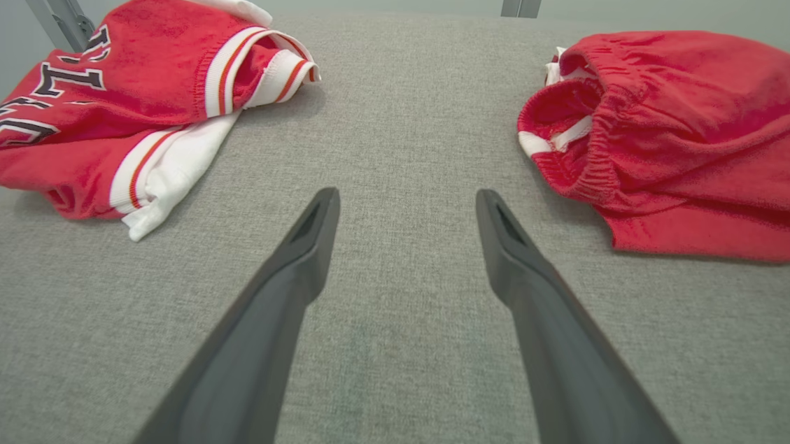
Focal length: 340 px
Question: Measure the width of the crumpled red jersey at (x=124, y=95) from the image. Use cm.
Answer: roughly 16.6 cm

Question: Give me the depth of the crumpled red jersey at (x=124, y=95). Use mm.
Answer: roughly 202 mm

